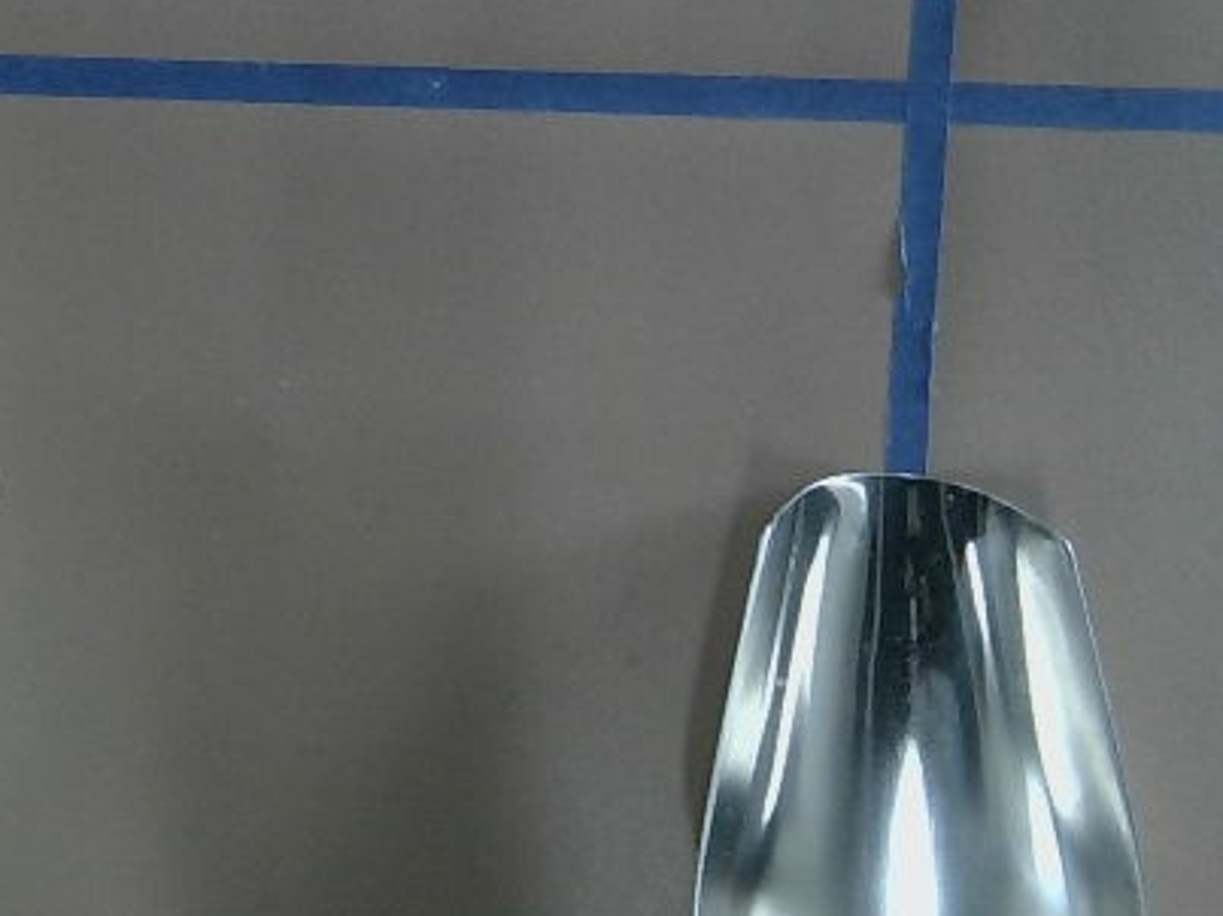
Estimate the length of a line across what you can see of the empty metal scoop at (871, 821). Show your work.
Physical size ≈ 9.5 cm
Endpoints: (705, 821), (1133, 821)
Size in the image = 1133 - 705 = 428 px
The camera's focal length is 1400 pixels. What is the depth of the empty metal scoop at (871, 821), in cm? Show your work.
Depth = focal length · physical size / size in the image = 1400 · 9.5 / 428 = 31.1 cm
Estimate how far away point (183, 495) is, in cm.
35.2
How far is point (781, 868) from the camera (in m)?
0.319
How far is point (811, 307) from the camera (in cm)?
33.8
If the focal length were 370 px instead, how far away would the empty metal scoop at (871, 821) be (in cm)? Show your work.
Depth = focal length · physical size / size in the image = 370 · 9.5 / 428 = 8.2 cm
